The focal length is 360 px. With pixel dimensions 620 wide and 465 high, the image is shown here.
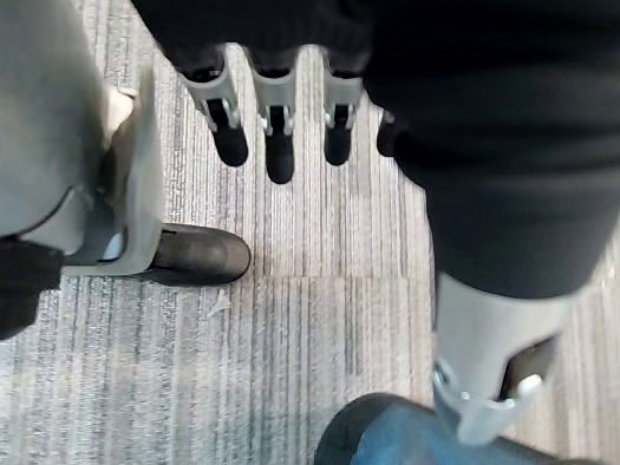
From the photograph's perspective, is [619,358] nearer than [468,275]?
No

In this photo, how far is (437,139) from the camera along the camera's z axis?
0.05 m

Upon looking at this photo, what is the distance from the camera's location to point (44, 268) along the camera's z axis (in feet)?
0.35

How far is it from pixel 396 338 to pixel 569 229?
0.45 meters

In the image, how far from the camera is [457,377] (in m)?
0.09

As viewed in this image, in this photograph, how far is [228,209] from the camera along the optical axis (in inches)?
16.90

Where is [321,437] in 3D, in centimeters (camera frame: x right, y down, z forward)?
(1.4, 24.4, 41.8)

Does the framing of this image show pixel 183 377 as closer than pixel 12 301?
No

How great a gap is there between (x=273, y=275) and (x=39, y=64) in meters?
0.36

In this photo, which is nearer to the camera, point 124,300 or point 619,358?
point 124,300

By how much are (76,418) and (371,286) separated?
1.162 feet

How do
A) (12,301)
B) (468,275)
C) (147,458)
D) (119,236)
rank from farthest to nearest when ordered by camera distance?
1. (147,458)
2. (119,236)
3. (12,301)
4. (468,275)

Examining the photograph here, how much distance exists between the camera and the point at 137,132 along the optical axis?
0.14 meters

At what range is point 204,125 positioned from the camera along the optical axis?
43.8cm

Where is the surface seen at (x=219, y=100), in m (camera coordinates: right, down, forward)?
(-0.033, -0.048, 0.133)

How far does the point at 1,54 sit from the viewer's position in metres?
0.08

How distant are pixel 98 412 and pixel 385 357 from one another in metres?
0.33

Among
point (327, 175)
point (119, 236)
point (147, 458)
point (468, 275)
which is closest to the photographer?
point (468, 275)

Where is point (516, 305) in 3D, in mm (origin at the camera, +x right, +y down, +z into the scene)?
(38, 13, 65)

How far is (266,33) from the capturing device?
67 mm

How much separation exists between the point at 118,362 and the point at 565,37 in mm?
428

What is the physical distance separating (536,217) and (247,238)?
0.40 meters

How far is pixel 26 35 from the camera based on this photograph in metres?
0.08
